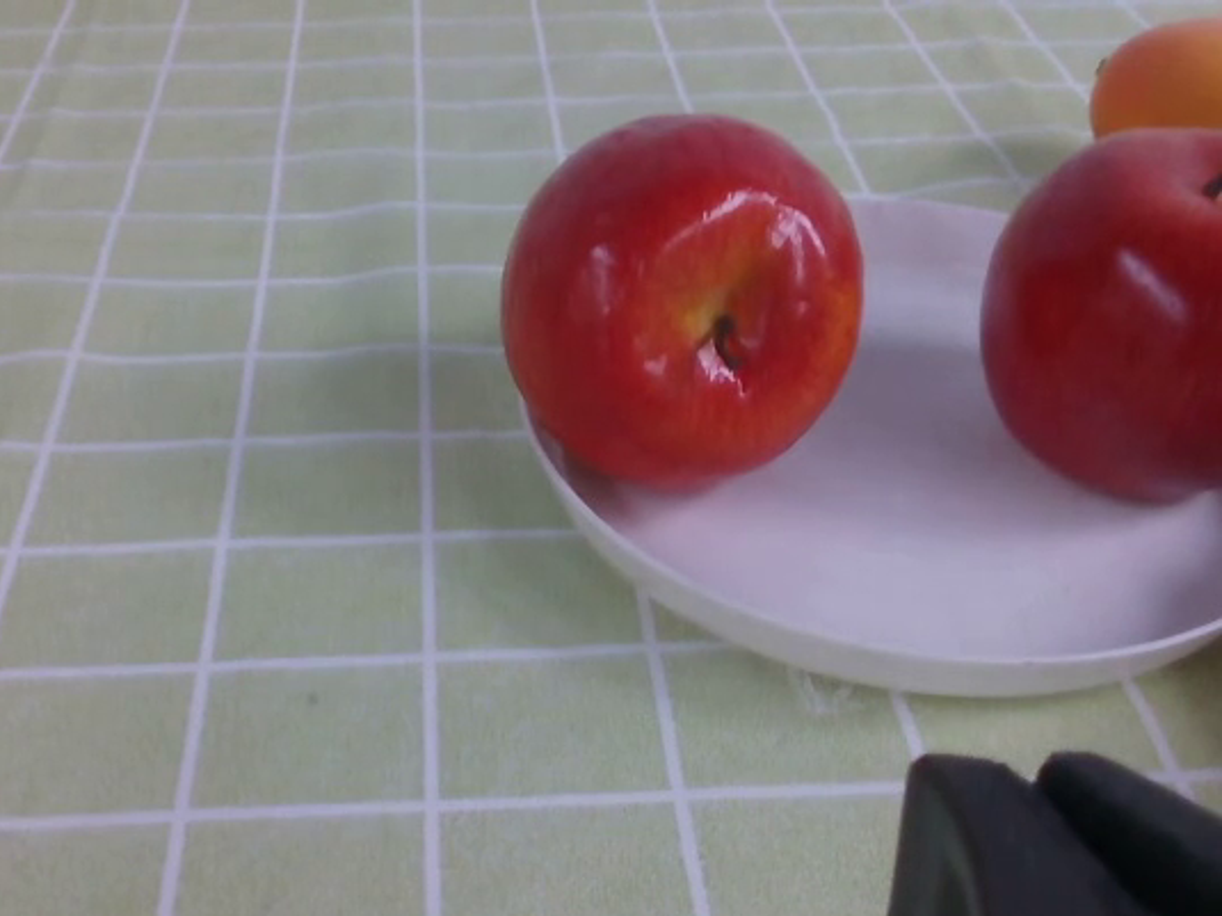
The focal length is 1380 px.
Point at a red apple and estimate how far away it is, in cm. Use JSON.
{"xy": [681, 279], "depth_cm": 28.0}
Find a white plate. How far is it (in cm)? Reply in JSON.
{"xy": [905, 553], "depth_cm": 31.4}
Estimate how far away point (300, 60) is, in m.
0.525
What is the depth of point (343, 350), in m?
0.382
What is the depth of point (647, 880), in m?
0.254
